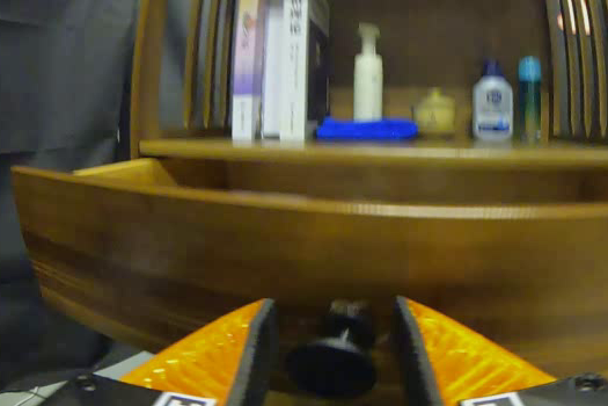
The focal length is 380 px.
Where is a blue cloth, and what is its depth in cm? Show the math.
Position in the image: (366, 130)
Opposite edges: (316, 131), (418, 131)
Apparent size = 418 - 316 = 102 px
True size ≈ 13.7 cm
Depth = focal length * true size / apparent size = 380 * 13.7 / 102 = 51.0 cm
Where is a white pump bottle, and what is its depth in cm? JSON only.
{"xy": [367, 75], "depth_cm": 56.1}
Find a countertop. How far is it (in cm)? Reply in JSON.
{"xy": [520, 153], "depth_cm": 31.3}
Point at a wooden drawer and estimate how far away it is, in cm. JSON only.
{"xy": [404, 266], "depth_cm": 15.8}
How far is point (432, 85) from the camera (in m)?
0.65
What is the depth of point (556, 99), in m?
0.57
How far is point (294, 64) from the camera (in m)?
0.50
